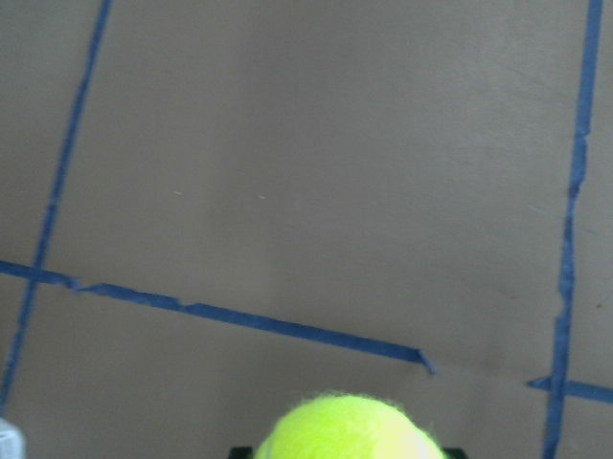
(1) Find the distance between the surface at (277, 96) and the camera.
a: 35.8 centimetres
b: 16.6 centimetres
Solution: a
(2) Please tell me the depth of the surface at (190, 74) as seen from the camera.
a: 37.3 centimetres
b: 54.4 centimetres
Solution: a
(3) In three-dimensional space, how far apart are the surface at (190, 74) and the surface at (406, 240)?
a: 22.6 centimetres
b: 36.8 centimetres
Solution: a
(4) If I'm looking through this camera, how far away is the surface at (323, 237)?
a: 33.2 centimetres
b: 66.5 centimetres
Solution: a
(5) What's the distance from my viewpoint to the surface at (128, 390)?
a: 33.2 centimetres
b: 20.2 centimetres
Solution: a
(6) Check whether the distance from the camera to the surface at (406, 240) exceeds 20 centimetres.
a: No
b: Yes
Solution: b
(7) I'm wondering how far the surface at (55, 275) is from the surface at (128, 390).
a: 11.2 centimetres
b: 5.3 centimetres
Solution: a
